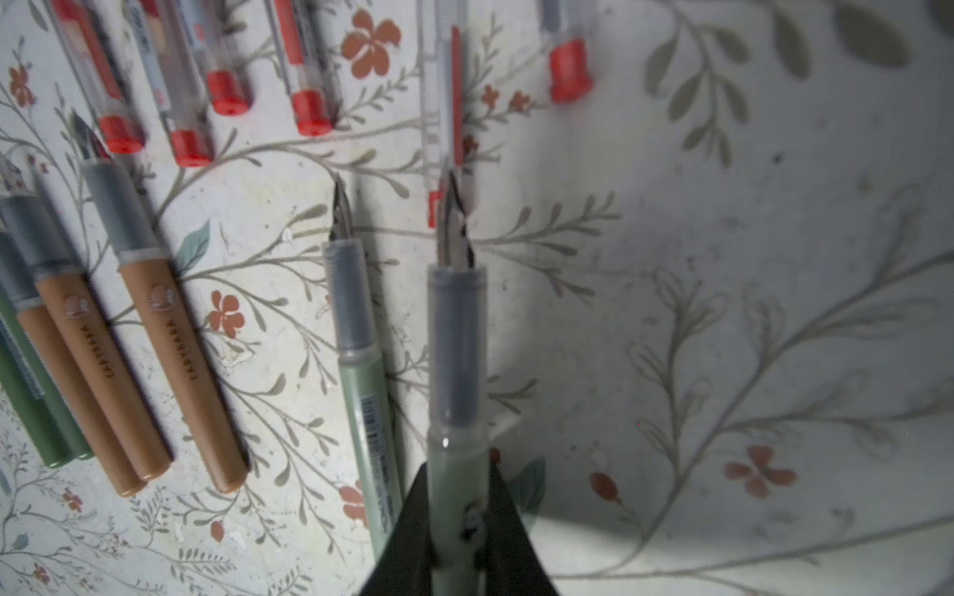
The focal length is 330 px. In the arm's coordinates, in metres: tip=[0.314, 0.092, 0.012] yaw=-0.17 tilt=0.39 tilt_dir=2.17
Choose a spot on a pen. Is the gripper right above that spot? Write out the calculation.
Pen: at (150, 284)
Where the gripper would land: (464, 483)
Gap right in the picture ≈ -0.102 m
Gap up in the picture ≈ 0.048 m
Picture right, in the arm's axes = (cos(yaw), sin(yaw)) = (cos(-0.17), sin(-0.17)) = (0.986, -0.169)
Picture up, in the arm's axes = (-sin(yaw), cos(yaw)) = (0.169, 0.986)
Move = gap right · picture right + gap up · picture up = -0.102 · (0.986, -0.169) + 0.048 · (0.169, 0.986) = (-0.092, 0.065) m
Target = tip + move = (0.314, 0.092) + (-0.092, 0.065) = (0.222, 0.157) m
Length of the move = √((-0.092)² + 0.065²) = 0.113 m
Lined up (within 0.02 m)? 0.113 ≥ 0.02, so no
